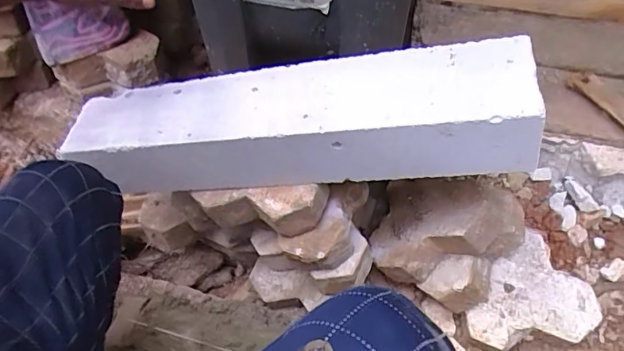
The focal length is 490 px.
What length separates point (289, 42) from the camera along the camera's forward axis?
0.860 metres

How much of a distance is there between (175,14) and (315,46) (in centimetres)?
44.3

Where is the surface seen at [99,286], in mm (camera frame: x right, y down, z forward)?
(-236, 123, 548)

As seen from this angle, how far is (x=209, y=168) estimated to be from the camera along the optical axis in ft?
2.184

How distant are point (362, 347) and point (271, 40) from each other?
675 mm

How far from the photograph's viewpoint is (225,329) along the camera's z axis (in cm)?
76.7

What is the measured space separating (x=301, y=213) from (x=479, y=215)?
9.94 inches

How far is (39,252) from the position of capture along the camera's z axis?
0.500m

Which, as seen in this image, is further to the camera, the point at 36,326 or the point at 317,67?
the point at 317,67

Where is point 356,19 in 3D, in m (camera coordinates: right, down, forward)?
(0.074, -0.257, 0.808)

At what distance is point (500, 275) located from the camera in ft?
2.576

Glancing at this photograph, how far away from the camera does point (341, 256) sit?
0.713 m

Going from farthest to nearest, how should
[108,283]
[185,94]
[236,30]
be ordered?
[236,30] → [185,94] → [108,283]

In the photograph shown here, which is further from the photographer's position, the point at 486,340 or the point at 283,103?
the point at 486,340

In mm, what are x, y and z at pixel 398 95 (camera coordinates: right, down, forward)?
(105, -96, 589)

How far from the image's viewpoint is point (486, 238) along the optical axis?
69.5cm

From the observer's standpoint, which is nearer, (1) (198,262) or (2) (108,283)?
(2) (108,283)

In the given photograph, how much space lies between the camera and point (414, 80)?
604 millimetres

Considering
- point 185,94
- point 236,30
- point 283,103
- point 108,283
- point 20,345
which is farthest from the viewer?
point 236,30

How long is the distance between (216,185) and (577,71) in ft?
2.293

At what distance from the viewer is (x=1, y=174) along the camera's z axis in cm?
105.0

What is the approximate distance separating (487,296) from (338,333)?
54.7 centimetres

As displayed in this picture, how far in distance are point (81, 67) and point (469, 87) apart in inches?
29.27
